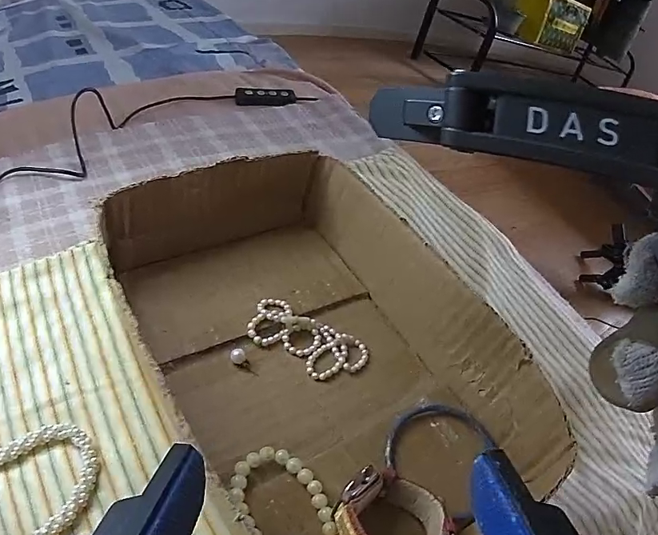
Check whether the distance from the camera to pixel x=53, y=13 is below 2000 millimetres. Yes
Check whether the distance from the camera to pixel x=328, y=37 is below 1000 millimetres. No
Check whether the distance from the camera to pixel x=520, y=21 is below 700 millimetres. No
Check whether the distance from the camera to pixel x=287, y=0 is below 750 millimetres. No
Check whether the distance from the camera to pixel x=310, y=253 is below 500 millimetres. Yes
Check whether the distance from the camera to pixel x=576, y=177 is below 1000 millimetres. No
